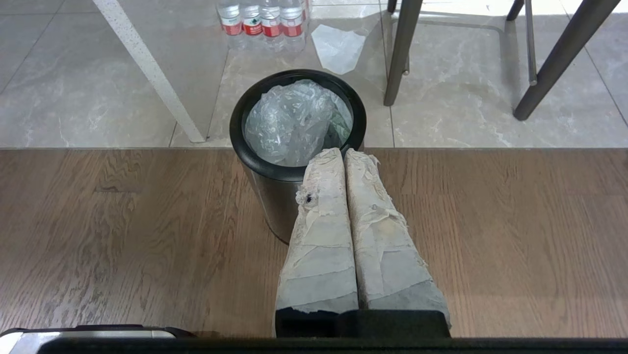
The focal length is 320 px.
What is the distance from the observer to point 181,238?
0.753 meters

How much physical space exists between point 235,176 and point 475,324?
638 mm

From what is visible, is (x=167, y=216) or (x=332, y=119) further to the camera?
(x=167, y=216)

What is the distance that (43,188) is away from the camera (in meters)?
0.841

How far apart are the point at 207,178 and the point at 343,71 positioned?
52.1 cm

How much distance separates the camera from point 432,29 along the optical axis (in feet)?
3.476

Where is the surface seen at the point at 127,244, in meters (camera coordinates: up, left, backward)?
(-0.154, 0.444, -0.754)

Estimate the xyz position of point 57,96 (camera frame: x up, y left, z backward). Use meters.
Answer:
(0.263, 0.813, -1.005)

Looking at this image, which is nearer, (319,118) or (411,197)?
(319,118)

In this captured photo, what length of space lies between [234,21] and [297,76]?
569mm

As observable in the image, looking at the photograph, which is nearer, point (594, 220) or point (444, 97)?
point (594, 220)

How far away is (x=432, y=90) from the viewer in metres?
0.930

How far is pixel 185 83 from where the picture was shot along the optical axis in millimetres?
761

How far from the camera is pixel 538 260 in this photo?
68.8cm

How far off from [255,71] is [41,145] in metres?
0.655

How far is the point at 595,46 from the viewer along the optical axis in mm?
1002

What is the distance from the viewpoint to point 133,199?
81.0 cm
